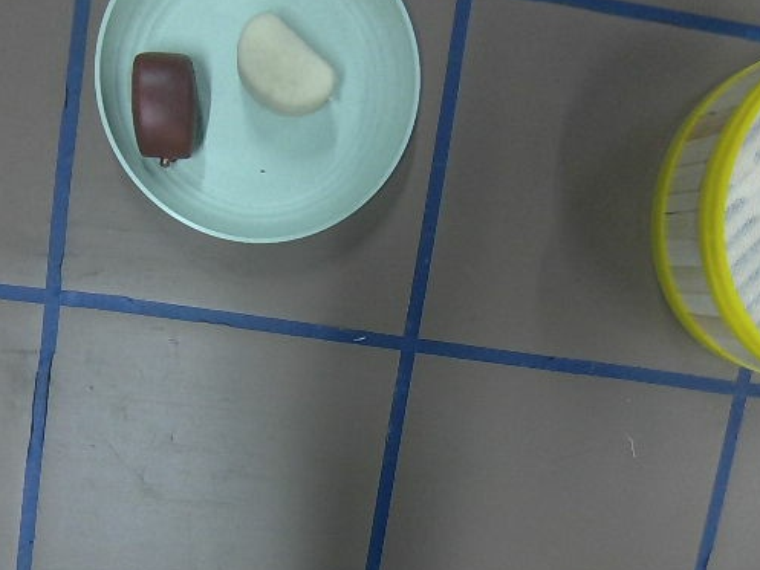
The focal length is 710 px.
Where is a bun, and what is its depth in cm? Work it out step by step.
Pixel: (286, 64)
Edges: (241, 33), (320, 106)
Span in the image = √((320 − 241)² + (106 − 33)²) = 108 px
Physical span ≈ 6.5 cm
Depth = focal length × physical span / span in the image = 710 × 6.5 / 108 = 42.7 cm
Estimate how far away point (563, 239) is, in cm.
48.1
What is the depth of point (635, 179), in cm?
47.8
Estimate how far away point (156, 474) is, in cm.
48.7
